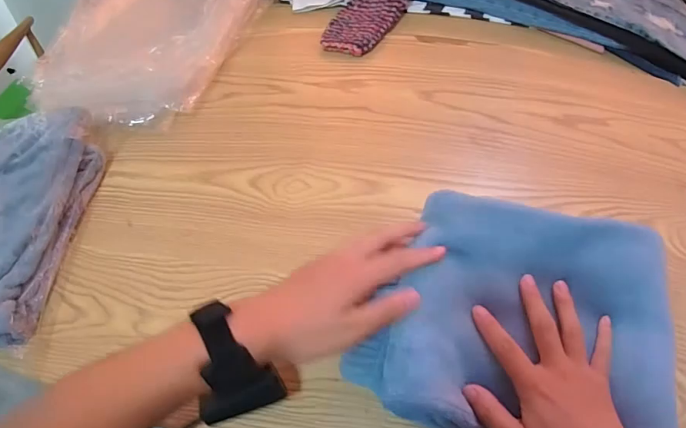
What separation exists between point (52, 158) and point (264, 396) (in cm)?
38.1

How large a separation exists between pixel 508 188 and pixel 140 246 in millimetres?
407

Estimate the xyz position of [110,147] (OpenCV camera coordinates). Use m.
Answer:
(-0.313, -0.096, 0.584)

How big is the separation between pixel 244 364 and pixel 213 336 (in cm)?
3.0

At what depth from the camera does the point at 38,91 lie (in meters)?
0.60

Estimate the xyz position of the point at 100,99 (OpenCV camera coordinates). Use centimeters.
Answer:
(-32.2, -16.1, 56.5)

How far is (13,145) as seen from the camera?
0.49 m

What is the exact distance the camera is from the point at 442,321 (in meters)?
0.36

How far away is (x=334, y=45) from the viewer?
2.118 ft

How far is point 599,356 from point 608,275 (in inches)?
2.74

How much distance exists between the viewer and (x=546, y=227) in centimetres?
37.4

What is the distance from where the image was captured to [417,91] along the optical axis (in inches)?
23.31

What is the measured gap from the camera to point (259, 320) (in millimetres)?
316

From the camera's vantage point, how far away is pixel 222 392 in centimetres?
31.8

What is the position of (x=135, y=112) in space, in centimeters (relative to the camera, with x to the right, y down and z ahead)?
(-27.0, -13.9, 57.1)

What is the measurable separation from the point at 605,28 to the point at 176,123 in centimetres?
65.5

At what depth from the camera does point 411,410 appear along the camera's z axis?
0.32 metres

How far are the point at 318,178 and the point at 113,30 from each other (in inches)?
17.31
